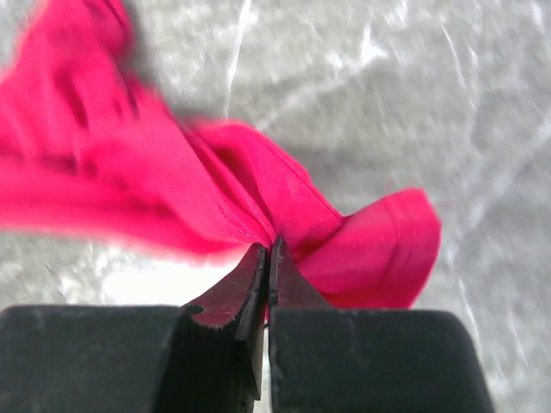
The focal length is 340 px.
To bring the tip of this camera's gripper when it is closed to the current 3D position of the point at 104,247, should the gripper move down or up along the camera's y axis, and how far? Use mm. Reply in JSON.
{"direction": "down", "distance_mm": 27}

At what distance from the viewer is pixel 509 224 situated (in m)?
0.30

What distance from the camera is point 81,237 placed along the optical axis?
0.36 meters

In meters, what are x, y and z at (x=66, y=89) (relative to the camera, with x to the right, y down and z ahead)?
(-0.198, -0.106, 0.309)

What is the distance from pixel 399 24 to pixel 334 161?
5.25 inches

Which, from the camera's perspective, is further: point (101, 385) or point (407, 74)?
point (407, 74)

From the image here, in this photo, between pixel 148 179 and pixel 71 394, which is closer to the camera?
pixel 71 394

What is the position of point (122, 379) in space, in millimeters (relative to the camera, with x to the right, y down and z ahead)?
(-14, 15, 30)

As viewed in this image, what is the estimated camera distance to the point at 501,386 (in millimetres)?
318

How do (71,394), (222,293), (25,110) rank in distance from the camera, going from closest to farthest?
1. (71,394)
2. (222,293)
3. (25,110)

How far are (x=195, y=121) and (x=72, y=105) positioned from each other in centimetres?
11.0

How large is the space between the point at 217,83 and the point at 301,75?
81 millimetres

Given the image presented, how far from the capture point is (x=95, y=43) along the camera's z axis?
316 millimetres

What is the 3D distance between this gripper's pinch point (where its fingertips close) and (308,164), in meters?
0.18

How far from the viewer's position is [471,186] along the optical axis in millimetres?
304

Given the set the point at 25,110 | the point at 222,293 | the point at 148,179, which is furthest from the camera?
the point at 25,110

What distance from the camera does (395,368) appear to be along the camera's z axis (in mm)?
30

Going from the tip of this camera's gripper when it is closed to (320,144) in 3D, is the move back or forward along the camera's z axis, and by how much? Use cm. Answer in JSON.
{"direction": "forward", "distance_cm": 16.8}

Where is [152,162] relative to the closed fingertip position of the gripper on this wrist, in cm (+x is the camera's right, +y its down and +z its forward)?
(-10.3, -5.4, 13.4)

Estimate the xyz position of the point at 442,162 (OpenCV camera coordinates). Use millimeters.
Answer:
(146, -39, 305)

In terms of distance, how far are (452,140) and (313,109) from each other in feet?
0.42

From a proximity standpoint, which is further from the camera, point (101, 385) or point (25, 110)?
point (25, 110)

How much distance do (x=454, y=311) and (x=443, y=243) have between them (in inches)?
2.61

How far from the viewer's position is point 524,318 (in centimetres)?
30.9

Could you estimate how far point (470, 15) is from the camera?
29.1 centimetres

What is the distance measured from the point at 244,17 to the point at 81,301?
34.0 cm

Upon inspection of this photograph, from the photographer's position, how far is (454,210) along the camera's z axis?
1.011 ft
